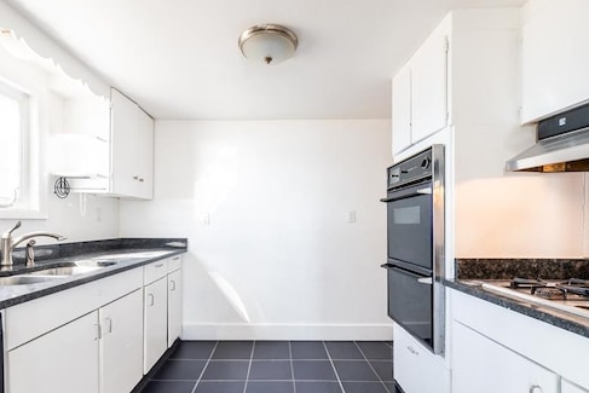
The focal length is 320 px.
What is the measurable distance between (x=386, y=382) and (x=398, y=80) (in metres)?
2.12

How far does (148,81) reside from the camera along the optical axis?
7.52ft

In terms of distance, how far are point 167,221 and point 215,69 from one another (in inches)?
63.0

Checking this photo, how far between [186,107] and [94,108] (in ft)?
2.43

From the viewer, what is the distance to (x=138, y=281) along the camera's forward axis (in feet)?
6.59

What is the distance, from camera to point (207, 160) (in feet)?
10.3

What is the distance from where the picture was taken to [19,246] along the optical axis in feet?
5.74

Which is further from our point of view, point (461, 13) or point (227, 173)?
point (227, 173)

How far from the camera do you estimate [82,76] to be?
1.97m

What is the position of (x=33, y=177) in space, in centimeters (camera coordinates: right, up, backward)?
(-171, 13, -196)

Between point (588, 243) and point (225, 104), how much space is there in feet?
8.14

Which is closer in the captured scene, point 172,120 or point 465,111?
point 465,111

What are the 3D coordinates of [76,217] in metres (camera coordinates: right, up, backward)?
(-1.70, -0.16, -2.34)

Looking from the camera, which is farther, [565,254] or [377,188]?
[377,188]

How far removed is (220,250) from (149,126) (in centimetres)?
138

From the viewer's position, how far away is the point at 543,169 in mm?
1519

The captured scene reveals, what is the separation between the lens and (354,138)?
3.24 m

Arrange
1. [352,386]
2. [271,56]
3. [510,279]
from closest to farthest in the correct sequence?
[510,279], [271,56], [352,386]

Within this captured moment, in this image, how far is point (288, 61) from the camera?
208cm

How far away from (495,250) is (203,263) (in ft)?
7.81

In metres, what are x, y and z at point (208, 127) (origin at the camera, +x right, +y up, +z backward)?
(-0.86, 0.67, -3.15)

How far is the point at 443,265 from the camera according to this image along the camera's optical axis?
1596 millimetres

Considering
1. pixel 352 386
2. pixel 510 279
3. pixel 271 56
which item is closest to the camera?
pixel 510 279
